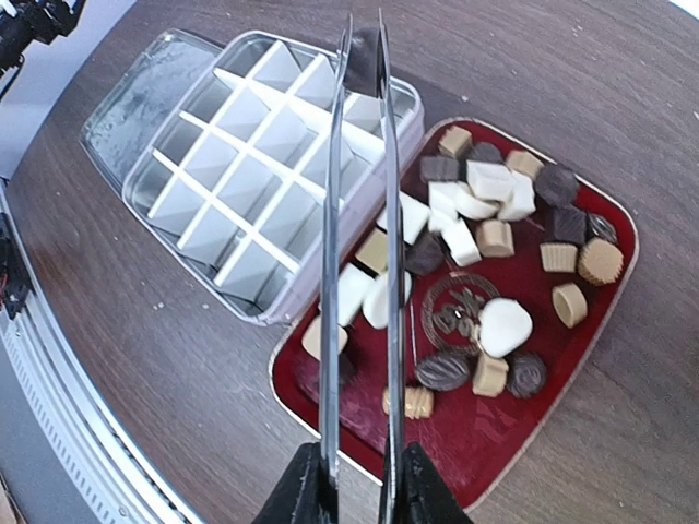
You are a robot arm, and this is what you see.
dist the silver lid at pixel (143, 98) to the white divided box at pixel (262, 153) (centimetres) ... 25.4
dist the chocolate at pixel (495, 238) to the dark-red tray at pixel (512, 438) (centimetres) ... 12.9
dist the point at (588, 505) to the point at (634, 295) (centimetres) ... 15.3
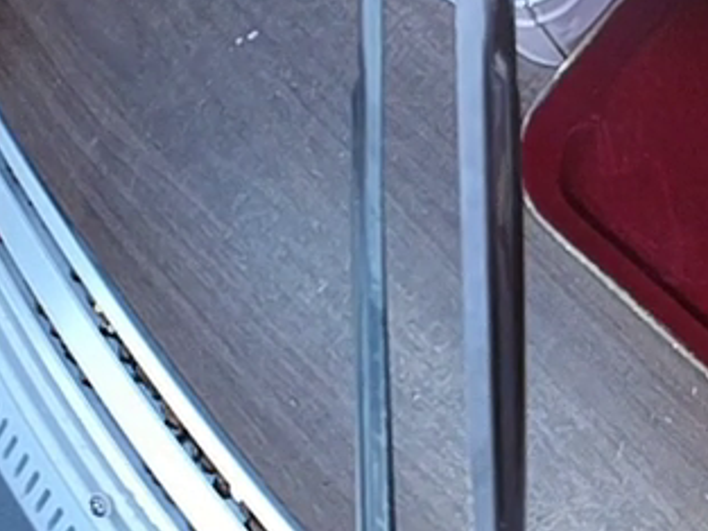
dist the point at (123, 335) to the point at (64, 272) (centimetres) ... 5.1
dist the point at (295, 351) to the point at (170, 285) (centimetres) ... 6.7
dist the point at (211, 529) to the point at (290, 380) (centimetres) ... 7.7
